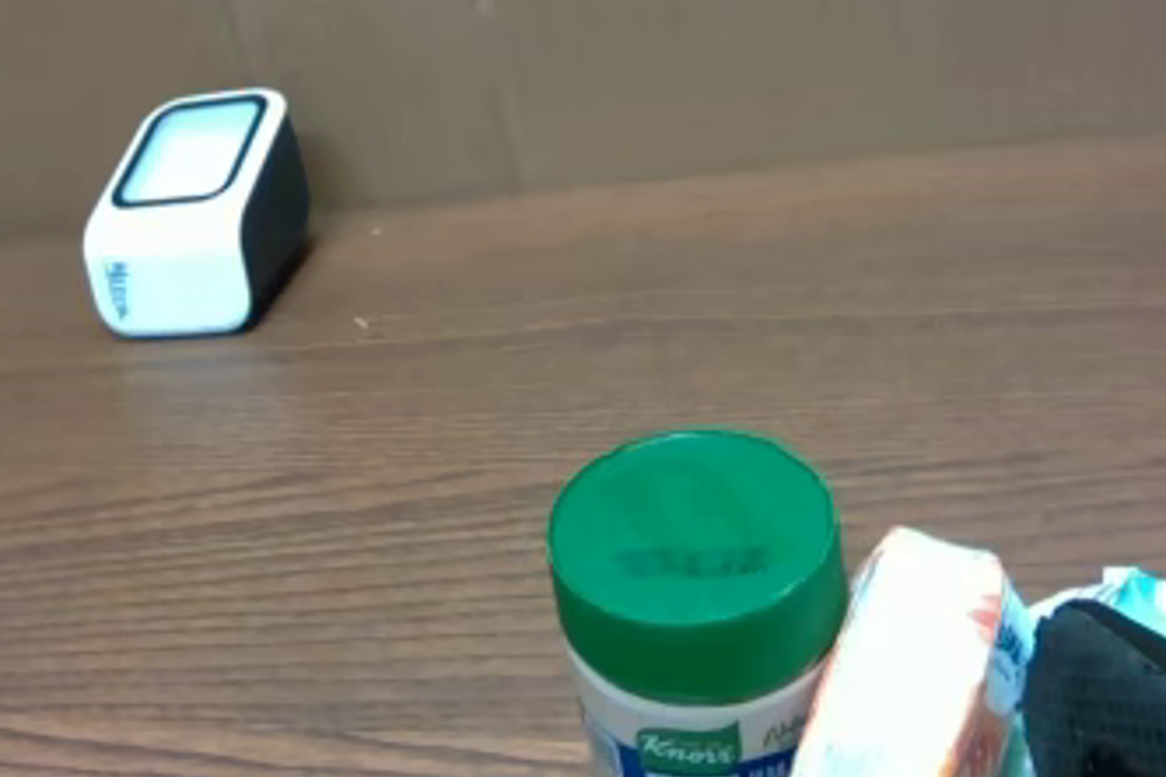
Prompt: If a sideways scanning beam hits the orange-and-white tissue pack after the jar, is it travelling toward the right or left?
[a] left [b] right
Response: b

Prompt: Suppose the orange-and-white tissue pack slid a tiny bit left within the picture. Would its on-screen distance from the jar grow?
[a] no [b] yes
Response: a

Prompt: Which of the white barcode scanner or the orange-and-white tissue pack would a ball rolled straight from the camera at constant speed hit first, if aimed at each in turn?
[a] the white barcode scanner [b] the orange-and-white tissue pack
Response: b

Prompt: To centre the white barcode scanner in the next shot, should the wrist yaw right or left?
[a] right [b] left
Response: b

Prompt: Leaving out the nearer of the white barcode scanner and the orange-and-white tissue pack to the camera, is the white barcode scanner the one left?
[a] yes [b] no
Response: a

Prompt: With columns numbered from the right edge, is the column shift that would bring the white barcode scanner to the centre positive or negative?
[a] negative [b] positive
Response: a

